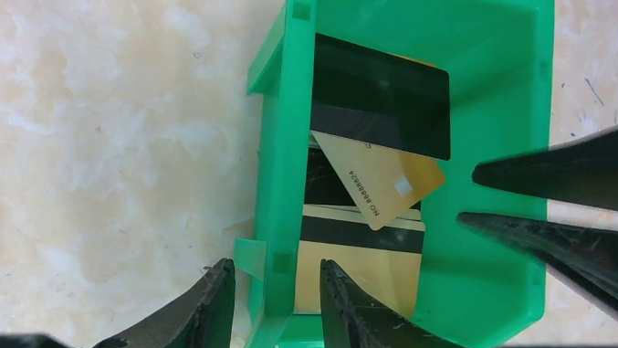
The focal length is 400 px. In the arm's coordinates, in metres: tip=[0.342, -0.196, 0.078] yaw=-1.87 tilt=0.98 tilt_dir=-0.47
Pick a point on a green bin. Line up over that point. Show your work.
Green bin: at (484, 40)
Where the gripper would land: (276, 270)
Error right in the image ≈ 0.106 m
Error up in the image ≈ 0.109 m
Image right, in the arm's axes = (cos(yaw), sin(yaw)) = (cos(-1.87), sin(-1.87)) = (-0.295, -0.956)
Image up, in the arm's axes = (-sin(yaw), cos(yaw)) = (0.956, -0.295)
Move = error right · image right + error up · image up = 0.106 · (-0.295, -0.956) + 0.109 · (0.956, -0.295) = (0.073, -0.133) m
Goal = tip + move = (0.342, -0.196) + (0.073, -0.133) = (0.415, -0.329) m
Distance to move = √(0.073² + (-0.133)²) = 0.152 m
Lined up to begin with (within 0.02 m)? 0.152 ≥ 0.02, so no
